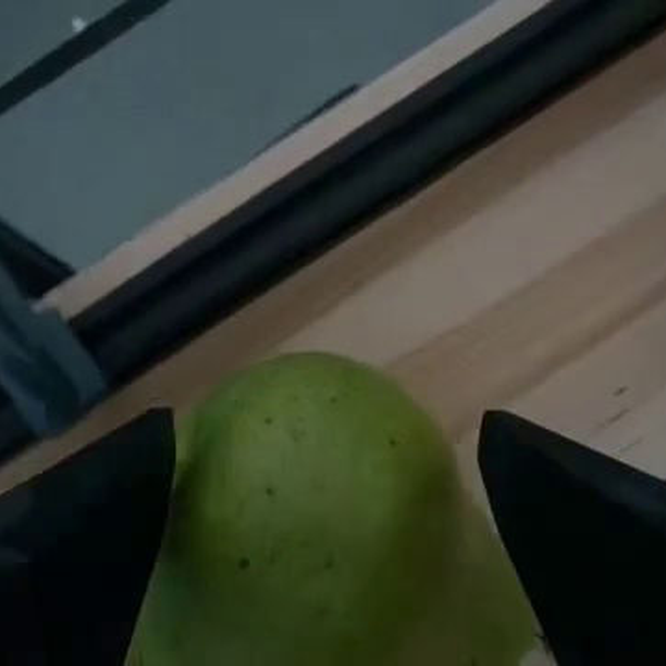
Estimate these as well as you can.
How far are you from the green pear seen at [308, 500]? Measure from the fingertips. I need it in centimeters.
1.5 cm.
